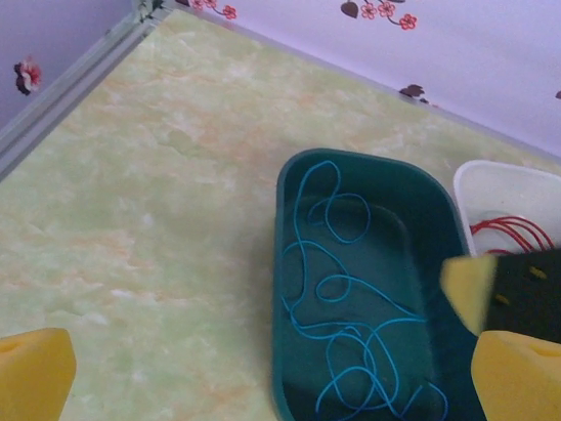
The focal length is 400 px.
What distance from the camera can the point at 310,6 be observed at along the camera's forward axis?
0.522m

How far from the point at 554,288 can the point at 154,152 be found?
0.350 metres

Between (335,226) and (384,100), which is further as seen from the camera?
(384,100)

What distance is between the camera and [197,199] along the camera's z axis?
0.384 m

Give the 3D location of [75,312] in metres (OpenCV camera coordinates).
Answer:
(-0.158, 0.079, 0.304)

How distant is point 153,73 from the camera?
0.460m

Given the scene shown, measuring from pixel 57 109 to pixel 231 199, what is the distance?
0.214 metres

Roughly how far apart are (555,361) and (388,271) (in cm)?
31.4

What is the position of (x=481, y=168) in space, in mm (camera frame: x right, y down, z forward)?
(203, -43, 410)

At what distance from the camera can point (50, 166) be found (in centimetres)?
36.4

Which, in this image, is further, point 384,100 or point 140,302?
point 384,100

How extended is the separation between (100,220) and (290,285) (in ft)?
0.576

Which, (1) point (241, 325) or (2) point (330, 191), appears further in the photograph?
(2) point (330, 191)

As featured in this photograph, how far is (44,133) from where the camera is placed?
0.388m

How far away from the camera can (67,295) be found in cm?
30.9

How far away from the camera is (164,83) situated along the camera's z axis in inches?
17.91

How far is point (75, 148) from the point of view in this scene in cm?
38.1

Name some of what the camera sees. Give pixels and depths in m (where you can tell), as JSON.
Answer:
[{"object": "white bin", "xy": [515, 175], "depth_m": 0.421}, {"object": "red cable", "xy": [503, 228]}]
